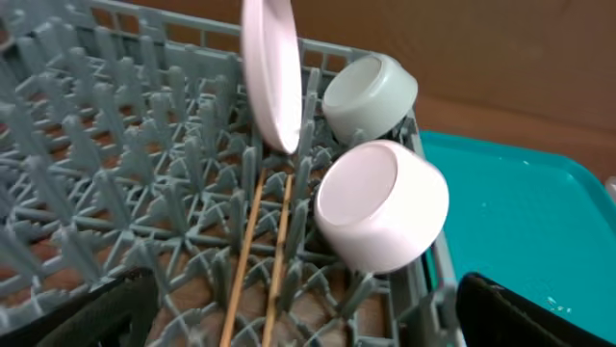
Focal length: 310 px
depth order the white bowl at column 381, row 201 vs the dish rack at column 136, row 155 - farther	dish rack
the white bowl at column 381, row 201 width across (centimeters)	10.2
